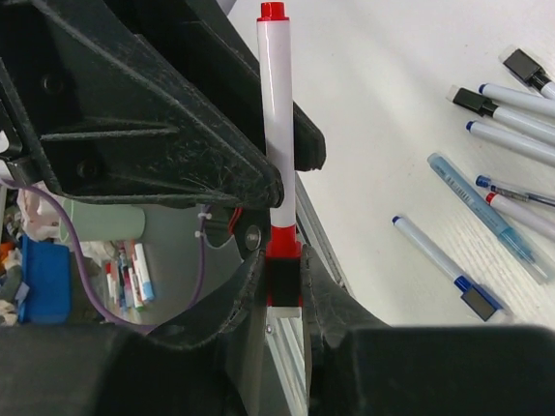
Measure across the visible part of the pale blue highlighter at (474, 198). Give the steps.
Real size ≈ 11.5 cm
Edges: (433, 154), (548, 278)
Size in pixels = √((548 − 433)² + (278 − 154)²) = 169 px
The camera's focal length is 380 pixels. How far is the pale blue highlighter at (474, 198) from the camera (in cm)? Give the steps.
Distance = focal length × real size ÷ size in pixels = 380 × 11.5 ÷ 169 = 25.9 cm
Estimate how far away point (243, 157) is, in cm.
10.7
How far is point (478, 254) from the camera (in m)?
0.27
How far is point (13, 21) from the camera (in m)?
0.11
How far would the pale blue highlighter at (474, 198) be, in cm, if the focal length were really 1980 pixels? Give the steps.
Distance = focal length × real size ÷ size in pixels = 1980 × 11.5 ÷ 169 = 134.7 cm
